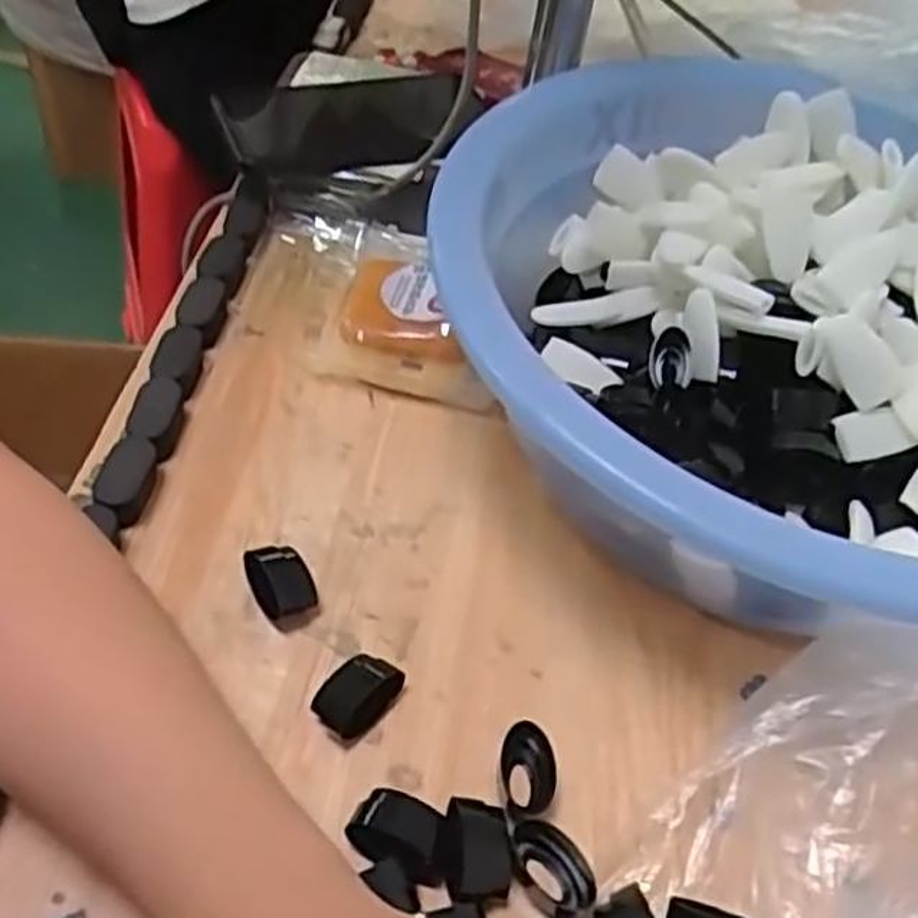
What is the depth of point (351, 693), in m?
0.346
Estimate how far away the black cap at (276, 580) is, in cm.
38.4
